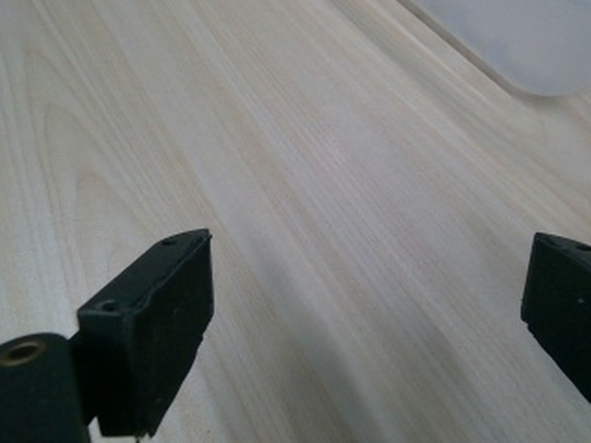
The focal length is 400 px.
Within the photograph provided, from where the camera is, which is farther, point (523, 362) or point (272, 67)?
point (272, 67)

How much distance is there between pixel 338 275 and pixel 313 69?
10.1cm

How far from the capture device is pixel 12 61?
0.202 meters

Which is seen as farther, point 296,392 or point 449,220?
point 449,220

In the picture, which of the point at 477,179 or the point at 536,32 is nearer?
the point at 477,179

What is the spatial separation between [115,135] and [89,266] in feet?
0.194

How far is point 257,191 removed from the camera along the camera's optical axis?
6.18 inches

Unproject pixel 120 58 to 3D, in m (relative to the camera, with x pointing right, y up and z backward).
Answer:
(-0.083, 0.078, -0.198)

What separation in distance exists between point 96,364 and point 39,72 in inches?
7.22

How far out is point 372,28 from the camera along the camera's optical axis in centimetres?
19.5

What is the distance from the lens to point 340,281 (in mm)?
138

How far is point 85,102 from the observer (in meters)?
0.186

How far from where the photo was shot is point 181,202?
0.516ft

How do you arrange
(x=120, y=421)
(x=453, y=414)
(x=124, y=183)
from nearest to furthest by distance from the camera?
(x=120, y=421) < (x=453, y=414) < (x=124, y=183)

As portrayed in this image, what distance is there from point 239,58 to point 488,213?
0.132m

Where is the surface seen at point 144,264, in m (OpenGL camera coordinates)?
(-0.028, -0.008, -0.079)

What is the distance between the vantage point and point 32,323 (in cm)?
14.0

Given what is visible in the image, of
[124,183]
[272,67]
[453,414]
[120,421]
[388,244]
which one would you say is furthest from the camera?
[272,67]

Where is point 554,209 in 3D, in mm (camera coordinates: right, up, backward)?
(98, 5, -143)

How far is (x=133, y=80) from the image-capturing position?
0.624ft

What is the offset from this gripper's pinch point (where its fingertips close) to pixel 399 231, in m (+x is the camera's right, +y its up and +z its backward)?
(0.020, 0.003, -0.033)

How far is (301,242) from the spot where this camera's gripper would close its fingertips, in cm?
3.7

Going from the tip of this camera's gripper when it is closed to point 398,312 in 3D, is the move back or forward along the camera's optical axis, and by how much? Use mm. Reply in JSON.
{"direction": "forward", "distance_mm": 20}

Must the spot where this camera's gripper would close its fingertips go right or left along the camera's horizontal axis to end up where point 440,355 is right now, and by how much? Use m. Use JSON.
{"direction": "right", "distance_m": 0.028}

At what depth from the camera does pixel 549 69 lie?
0.555ft

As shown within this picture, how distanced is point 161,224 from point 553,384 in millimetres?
143

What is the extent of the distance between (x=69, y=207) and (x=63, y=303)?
0.038 m
